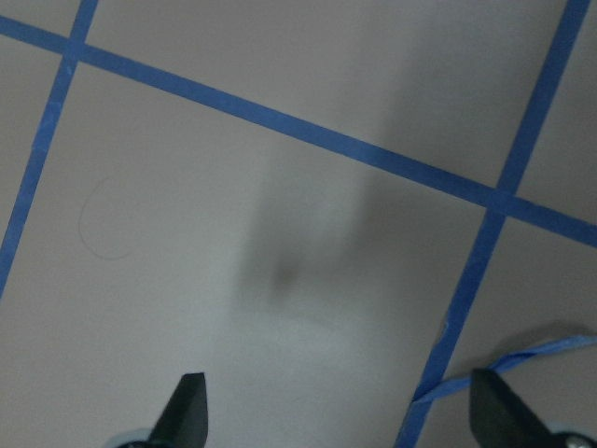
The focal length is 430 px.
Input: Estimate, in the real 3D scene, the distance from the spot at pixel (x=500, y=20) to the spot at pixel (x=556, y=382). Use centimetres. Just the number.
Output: 17.6
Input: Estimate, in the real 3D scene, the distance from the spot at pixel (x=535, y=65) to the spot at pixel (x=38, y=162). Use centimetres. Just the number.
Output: 26.2
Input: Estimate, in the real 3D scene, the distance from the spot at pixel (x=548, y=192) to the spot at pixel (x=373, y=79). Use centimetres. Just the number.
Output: 10.0
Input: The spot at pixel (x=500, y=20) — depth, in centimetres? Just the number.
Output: 20.7
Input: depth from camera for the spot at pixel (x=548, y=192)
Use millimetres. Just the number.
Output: 205
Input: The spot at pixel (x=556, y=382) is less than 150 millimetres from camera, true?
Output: no
